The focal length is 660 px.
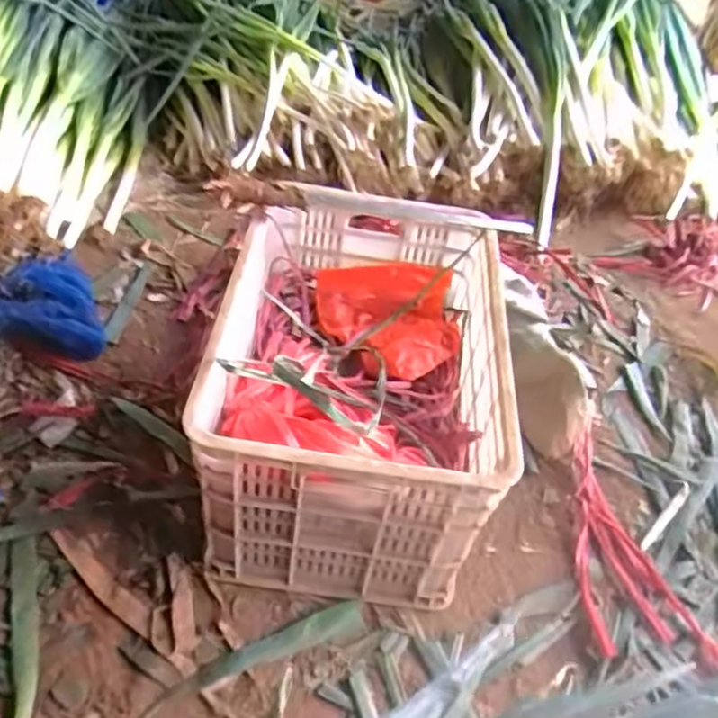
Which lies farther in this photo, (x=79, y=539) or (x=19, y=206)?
(x=19, y=206)

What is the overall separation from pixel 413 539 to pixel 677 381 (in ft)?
2.181

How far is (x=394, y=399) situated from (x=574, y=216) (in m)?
0.792

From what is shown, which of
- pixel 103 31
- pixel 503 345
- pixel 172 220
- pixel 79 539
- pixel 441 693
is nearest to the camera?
pixel 441 693

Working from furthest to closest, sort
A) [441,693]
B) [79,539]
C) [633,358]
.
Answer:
[633,358] → [79,539] → [441,693]

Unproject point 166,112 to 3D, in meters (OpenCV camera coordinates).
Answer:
(-0.519, -0.667, 1.777)

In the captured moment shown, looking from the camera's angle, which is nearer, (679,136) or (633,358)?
(633,358)

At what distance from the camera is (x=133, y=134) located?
1.664 m

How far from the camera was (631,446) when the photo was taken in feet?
3.554

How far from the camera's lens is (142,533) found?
0.893 metres

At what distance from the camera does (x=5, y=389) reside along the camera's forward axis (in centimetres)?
108.0

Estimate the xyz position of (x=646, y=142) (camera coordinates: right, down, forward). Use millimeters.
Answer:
(599, -451, 1371)

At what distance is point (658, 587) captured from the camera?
89.5 cm

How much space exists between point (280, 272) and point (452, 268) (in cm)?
28.0

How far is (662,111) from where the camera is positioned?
1.408 metres

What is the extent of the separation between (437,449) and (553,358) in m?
0.269

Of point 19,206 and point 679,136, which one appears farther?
point 679,136

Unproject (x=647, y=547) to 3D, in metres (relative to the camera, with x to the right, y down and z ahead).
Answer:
(0.419, 0.274, 0.956)

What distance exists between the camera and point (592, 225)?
4.852 feet

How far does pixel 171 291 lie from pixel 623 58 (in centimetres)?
114.7

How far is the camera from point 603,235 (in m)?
1.494

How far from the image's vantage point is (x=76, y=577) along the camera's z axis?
0.849 metres

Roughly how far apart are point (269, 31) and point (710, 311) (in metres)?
1.165
